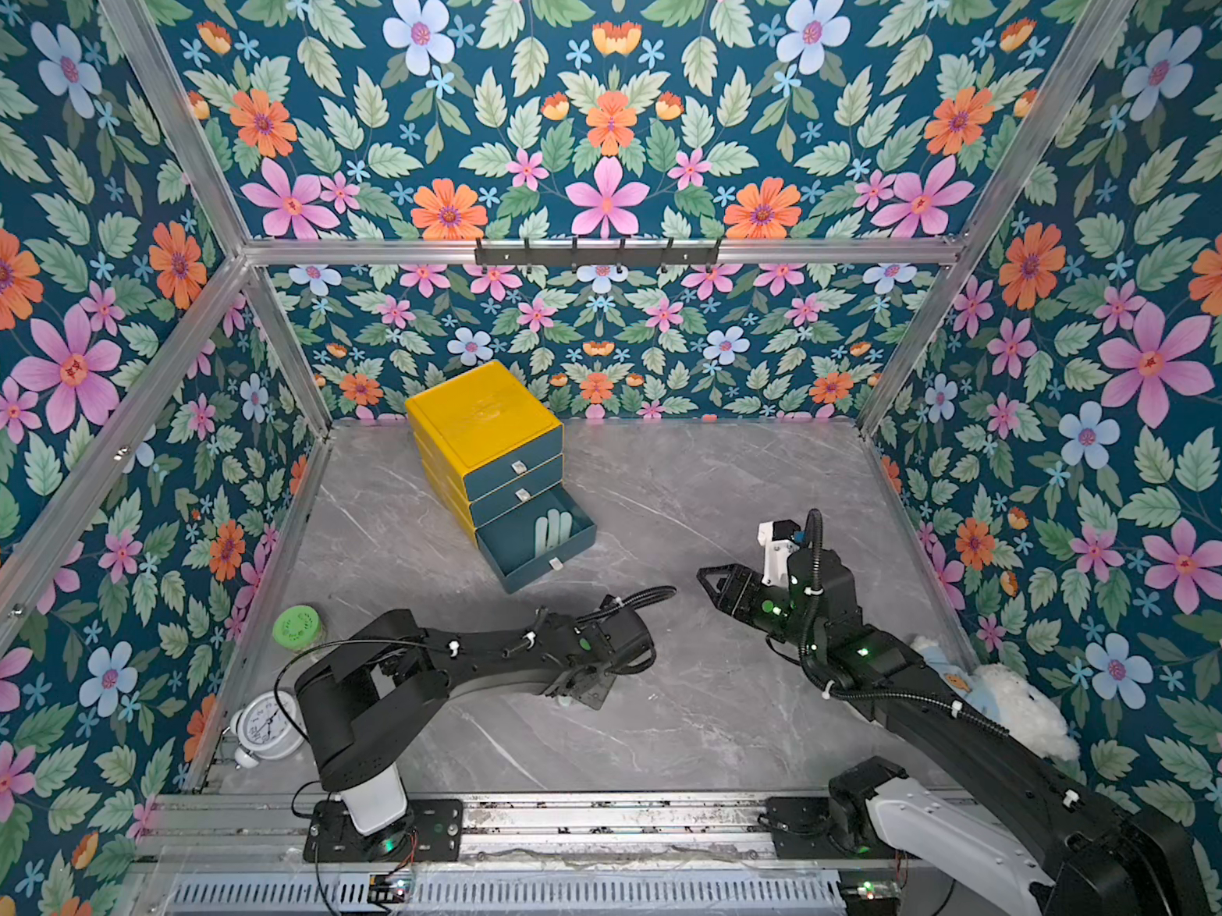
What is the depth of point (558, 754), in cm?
81.8
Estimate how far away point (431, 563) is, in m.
1.018
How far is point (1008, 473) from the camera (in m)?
0.885
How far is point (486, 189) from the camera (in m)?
0.883
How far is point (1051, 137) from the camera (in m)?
0.799
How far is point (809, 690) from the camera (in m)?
0.871
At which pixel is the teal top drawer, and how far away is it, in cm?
(512, 465), 90.5 cm
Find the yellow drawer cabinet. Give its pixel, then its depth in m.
(470, 419), 0.938 m
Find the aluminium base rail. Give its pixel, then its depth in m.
(704, 826), 0.763 m
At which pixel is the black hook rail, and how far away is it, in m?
(527, 256), 0.930 m
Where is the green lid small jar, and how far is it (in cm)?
(299, 627), 88.5 cm
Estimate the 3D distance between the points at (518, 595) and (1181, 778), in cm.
85.0
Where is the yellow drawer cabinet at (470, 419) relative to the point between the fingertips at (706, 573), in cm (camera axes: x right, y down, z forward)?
-35.9, -23.3, 11.4
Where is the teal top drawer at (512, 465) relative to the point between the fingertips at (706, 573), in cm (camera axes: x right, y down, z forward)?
-28.8, -15.7, 8.1
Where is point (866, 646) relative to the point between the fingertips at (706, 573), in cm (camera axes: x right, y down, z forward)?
11.4, 3.9, -22.1
